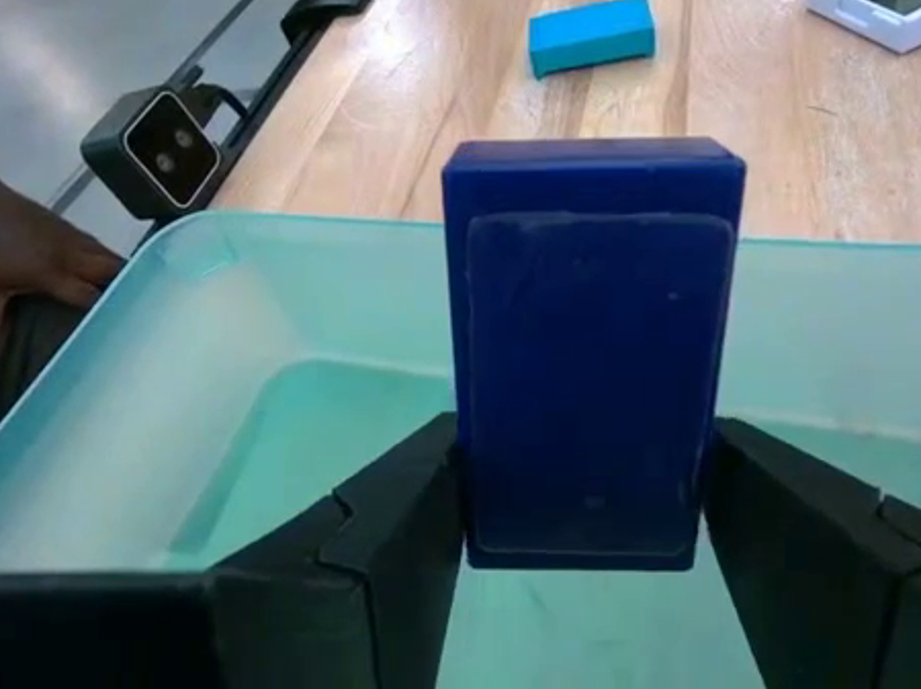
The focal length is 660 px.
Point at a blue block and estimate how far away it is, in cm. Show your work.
Position in the image: (598, 33)
Edges: (531, 47), (653, 23)
Size in pixels = √((653 - 531)² + (47 - 23)²) = 124 px
Actual size ≈ 6.0 cm
Distance from the camera = focal length · actual size / size in pixels = 660 · 6.0 / 124 = 31.9 cm
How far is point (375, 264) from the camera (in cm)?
19.5
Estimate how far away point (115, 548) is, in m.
0.194
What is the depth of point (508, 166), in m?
0.076
